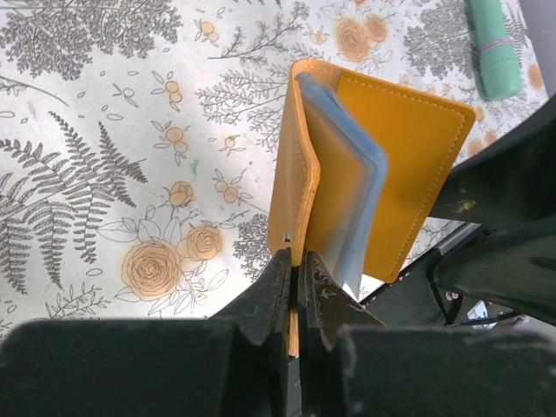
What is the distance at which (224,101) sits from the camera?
0.304 meters

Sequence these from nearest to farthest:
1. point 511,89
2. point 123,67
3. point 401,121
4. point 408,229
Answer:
point 401,121, point 408,229, point 123,67, point 511,89

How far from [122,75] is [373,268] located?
0.218m

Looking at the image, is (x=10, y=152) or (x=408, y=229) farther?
(x=10, y=152)

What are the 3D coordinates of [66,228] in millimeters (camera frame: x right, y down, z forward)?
(-133, 13, 245)

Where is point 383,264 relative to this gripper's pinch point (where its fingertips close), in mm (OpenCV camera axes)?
(46, 8, 37)

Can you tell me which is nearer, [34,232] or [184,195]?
[34,232]

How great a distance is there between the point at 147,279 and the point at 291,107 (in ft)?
0.586

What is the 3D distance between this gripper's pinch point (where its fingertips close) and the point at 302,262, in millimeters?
25

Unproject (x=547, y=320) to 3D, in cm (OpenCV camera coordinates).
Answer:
(10.5, 4.3, 13.6)

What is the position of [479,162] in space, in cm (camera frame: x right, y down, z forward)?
(9.8, -2.2, 17.3)

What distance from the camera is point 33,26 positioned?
0.248 metres

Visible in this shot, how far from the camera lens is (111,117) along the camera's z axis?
264 mm

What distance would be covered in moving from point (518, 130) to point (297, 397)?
0.159m

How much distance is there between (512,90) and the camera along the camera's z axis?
448 millimetres

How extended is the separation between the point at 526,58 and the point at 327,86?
55.9 cm

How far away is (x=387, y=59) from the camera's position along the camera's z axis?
0.397m

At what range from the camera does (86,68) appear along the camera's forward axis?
26.0cm

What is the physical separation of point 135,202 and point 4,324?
0.102 m

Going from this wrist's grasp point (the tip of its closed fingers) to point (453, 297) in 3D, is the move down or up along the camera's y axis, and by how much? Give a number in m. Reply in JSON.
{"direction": "down", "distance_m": 0.075}

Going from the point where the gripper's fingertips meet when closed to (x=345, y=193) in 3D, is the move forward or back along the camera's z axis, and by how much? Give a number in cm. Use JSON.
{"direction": "back", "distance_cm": 2.5}

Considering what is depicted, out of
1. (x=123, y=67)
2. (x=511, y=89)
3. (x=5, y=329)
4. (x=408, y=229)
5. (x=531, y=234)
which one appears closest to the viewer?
(x=531, y=234)

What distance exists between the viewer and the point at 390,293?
1.196ft

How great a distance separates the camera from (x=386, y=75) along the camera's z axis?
0.395m

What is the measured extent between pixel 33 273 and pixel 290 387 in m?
0.203

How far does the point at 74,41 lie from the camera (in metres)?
0.258

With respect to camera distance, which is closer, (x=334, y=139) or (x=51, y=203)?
(x=334, y=139)
